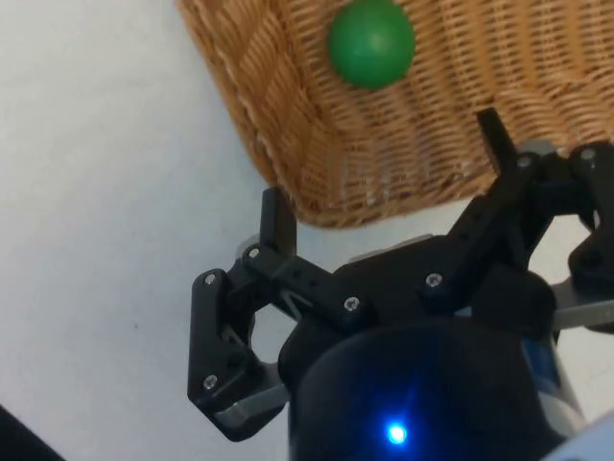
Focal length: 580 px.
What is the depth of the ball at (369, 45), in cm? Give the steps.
True size ≈ 4.3 cm
Edges: (327, 45), (414, 45)
Size in pixels = 414 − 327 = 87 px
Distance from the camera = focal length × true size ÷ size in pixels = 580 × 4.3 ÷ 87 = 28.7 cm
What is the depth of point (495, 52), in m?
0.312
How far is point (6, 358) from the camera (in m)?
0.512
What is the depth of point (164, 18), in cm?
32.0
